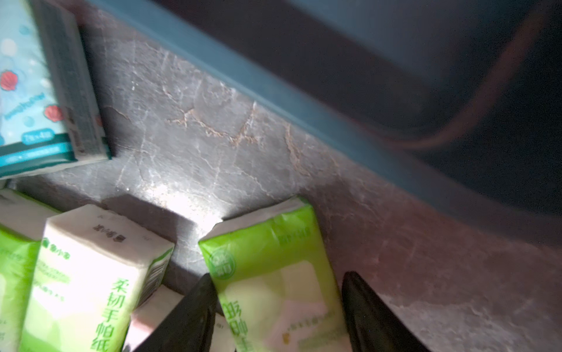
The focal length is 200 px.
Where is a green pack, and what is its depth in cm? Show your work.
Position in the image: (267, 275)
Edges: (221, 308), (332, 270)
Apparent span = sqrt((332 - 221)^2 + (308 - 270)^2) = 117 px
Real span ≈ 5.1 cm
Distance = focal length * real span / apparent span = 200 * 5.1 / 117 = 8.7 cm
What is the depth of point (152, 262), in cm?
9.8
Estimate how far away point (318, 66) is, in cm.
9.5
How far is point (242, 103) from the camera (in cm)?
10.4
